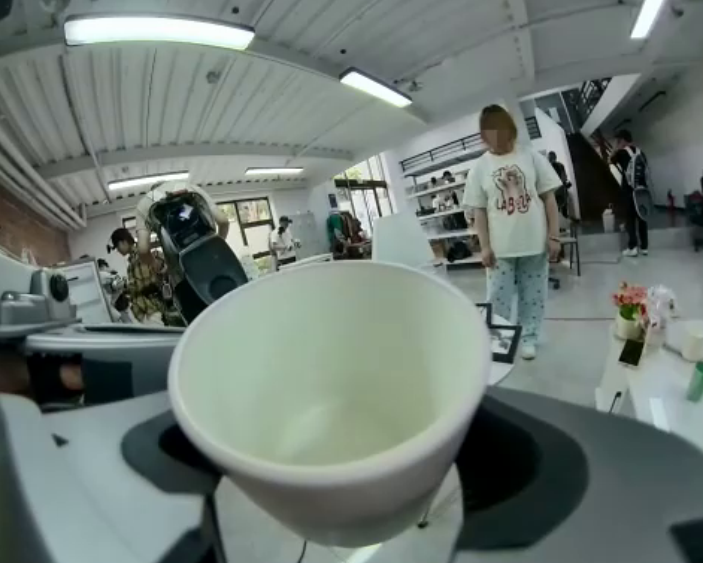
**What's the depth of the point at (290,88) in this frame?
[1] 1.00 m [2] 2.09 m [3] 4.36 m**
[2] 2.09 m

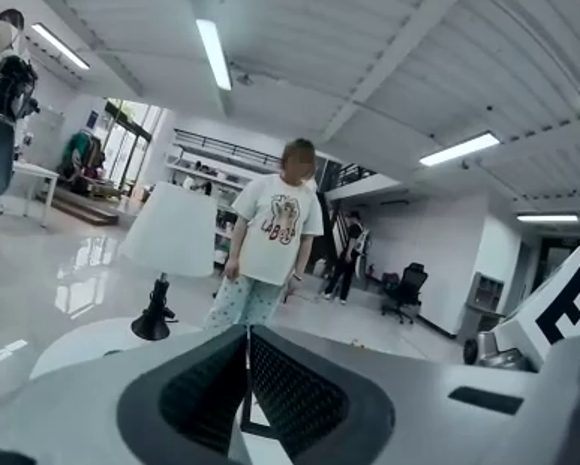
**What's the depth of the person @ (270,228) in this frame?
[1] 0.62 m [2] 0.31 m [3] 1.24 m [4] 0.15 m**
[3] 1.24 m

